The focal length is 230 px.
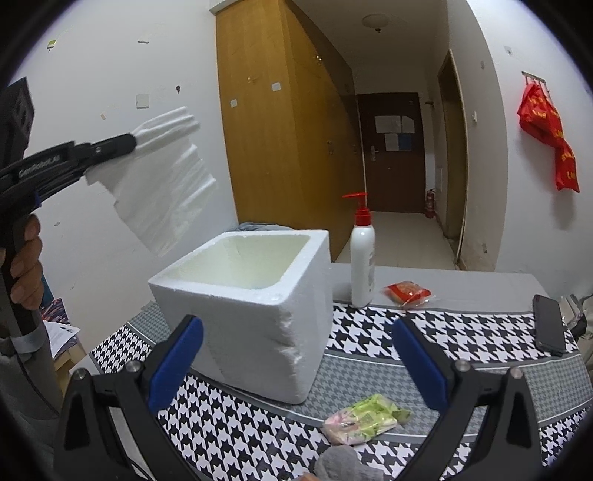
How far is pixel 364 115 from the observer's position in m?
3.137

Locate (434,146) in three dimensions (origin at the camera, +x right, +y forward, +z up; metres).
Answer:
(2.148, 2.793, 1.649)

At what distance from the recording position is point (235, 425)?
20.7 centimetres

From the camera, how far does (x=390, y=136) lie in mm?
3110

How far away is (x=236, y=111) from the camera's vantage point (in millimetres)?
1380

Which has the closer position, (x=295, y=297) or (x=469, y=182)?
(x=295, y=297)

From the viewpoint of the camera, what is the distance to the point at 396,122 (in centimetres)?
295.9

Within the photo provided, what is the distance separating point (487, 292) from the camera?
0.344m

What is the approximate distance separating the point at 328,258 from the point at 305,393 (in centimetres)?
17.7

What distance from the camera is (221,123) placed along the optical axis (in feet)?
4.753

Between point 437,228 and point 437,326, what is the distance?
302.0cm

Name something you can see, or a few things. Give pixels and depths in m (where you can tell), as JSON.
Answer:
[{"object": "tissue pack", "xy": [167, 178], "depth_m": 0.177}, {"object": "dark phone", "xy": [549, 326]}, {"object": "pump bottle", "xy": [362, 259], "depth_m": 0.357}, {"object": "red snack packet", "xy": [408, 292], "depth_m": 0.373}, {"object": "houndstooth cloth", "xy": [371, 340], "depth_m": 0.315}, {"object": "open white foam box", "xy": [245, 315], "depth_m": 0.182}]

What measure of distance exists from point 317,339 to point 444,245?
8.573 feet

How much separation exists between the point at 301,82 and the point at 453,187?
2.024 meters

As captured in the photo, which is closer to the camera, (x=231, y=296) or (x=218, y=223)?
(x=231, y=296)

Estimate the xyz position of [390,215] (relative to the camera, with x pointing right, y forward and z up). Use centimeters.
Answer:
(152.7, 346.4, 59.8)

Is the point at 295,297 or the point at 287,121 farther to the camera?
the point at 287,121

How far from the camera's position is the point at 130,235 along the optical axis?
963 mm
